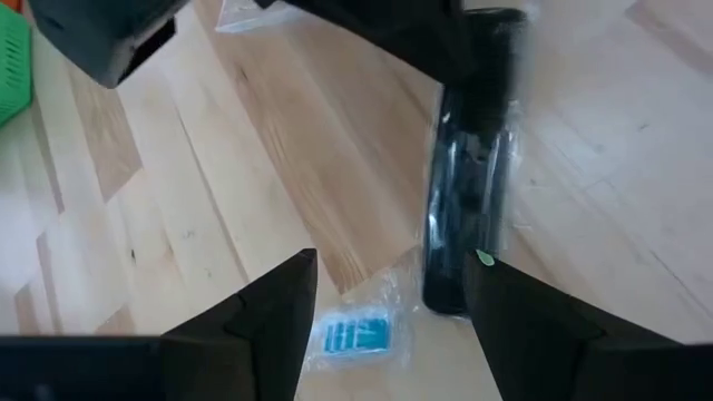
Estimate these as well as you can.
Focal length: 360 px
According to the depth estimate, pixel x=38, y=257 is 28.3 centimetres from the camera.
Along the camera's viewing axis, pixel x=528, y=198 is 13.6 centimetres out.
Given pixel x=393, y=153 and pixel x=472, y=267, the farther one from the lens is pixel x=393, y=153.
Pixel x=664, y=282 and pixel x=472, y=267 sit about 7.0 centimetres from each other.
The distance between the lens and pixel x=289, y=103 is 19.3 centimetres.
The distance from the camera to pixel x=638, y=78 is 12.6 centimetres.
